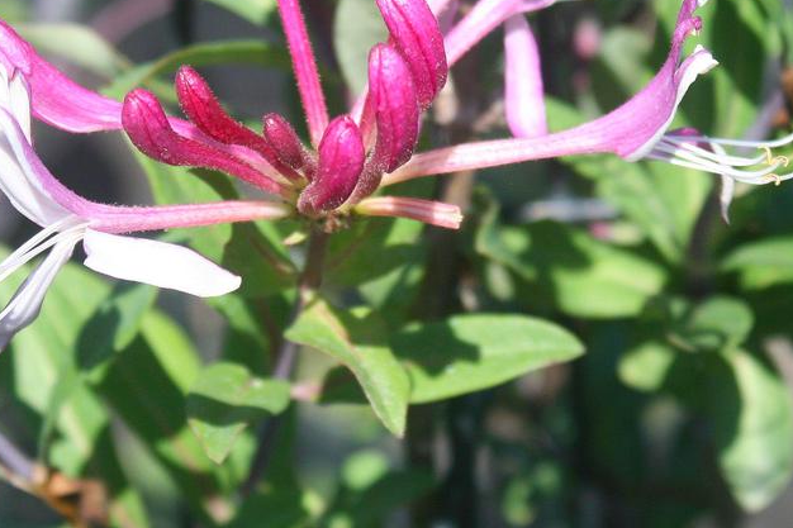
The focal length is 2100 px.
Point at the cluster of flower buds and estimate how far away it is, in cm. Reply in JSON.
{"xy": [335, 139], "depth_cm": 26.4}
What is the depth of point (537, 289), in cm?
34.9
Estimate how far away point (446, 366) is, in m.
0.309
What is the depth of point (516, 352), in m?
0.309
